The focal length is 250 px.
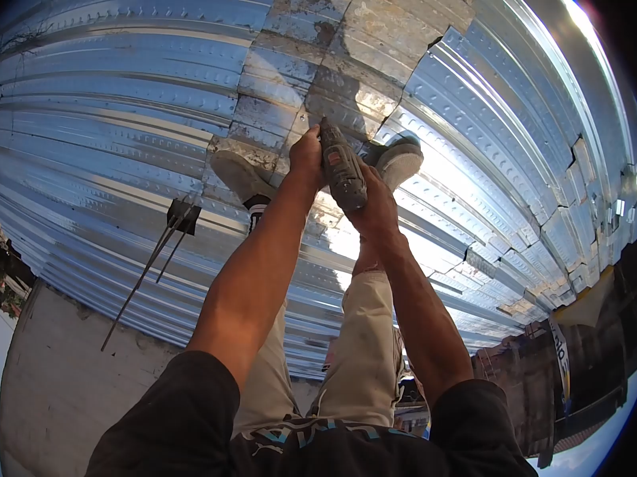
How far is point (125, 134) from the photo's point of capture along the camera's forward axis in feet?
1.779

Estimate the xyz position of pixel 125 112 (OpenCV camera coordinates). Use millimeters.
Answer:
(-595, -419, 515)

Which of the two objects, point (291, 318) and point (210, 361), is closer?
point (210, 361)

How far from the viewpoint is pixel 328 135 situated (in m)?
0.378

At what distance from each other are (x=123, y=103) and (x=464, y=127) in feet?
3.320

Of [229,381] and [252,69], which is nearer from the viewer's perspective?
[229,381]

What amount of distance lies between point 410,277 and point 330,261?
0.740 m

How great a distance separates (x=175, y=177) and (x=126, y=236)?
49.2cm

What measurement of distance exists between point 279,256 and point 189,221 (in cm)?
67.8

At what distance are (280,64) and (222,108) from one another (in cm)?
22.0

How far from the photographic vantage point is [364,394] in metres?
0.397

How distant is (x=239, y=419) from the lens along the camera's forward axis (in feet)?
1.085

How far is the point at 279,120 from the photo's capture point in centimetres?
59.7

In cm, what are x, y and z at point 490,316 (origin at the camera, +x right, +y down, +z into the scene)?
(123.1, 51.6, 133.9)

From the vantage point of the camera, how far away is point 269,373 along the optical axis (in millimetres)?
383

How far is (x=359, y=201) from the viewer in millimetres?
335

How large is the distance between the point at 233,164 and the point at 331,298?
0.811 metres

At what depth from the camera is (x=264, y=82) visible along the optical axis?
0.473m

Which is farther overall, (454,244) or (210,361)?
(454,244)

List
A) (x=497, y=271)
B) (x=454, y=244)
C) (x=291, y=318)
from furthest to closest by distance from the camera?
(x=291, y=318) → (x=497, y=271) → (x=454, y=244)

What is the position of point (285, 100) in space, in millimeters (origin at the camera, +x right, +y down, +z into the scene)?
(-68, -327, 505)

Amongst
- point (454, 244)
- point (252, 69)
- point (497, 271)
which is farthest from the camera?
point (497, 271)

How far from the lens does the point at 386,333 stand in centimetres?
44.7
